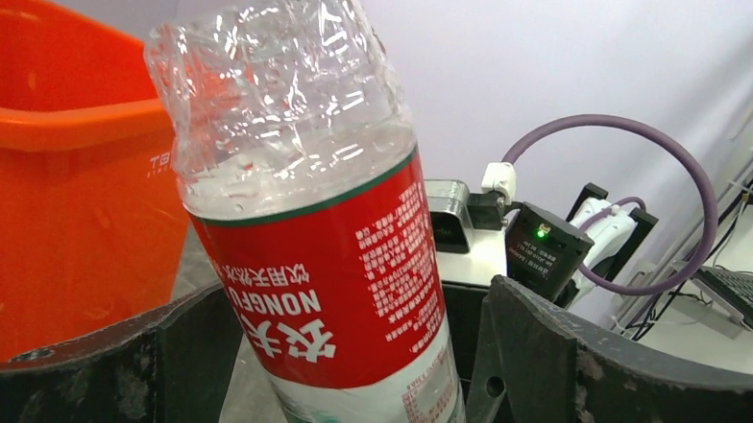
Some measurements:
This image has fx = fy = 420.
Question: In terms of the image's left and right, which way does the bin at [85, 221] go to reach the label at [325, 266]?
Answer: right

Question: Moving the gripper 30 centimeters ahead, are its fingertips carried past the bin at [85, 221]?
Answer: yes

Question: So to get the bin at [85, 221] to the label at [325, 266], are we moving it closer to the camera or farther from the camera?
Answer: closer

